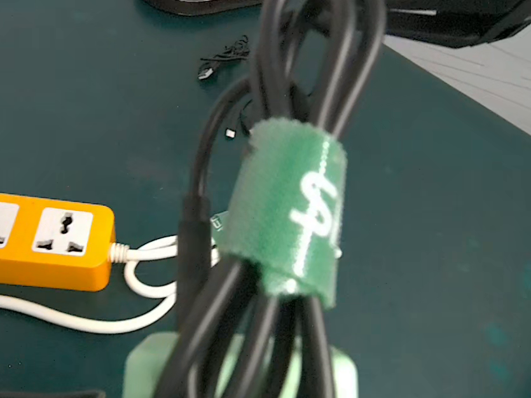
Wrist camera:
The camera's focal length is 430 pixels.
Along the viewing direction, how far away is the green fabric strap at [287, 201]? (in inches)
It's roughly 2.7 inches from the lens.
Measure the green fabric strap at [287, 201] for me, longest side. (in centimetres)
Roughly 2.8 centimetres.
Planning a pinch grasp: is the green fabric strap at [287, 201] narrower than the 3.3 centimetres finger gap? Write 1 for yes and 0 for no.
1
